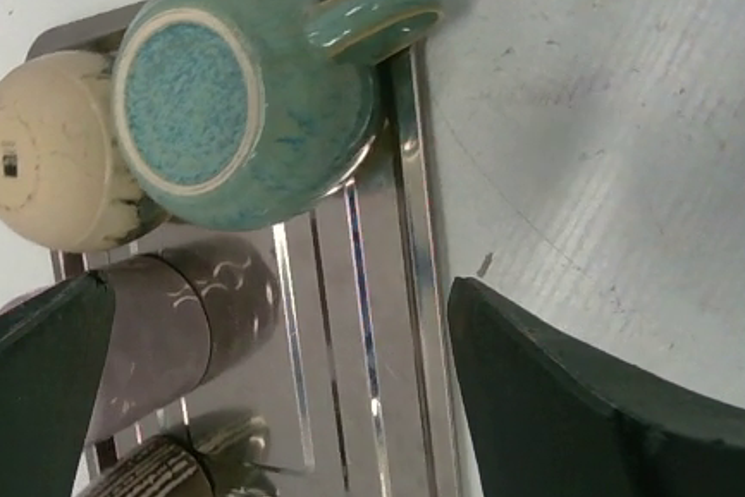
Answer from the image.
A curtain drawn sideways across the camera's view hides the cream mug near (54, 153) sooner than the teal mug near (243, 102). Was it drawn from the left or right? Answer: Left
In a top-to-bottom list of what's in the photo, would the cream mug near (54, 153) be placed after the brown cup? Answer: No
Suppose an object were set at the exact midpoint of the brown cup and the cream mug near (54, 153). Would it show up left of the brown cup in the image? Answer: Yes
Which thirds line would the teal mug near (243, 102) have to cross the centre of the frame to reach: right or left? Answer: Right
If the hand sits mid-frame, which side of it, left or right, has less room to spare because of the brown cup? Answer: Left
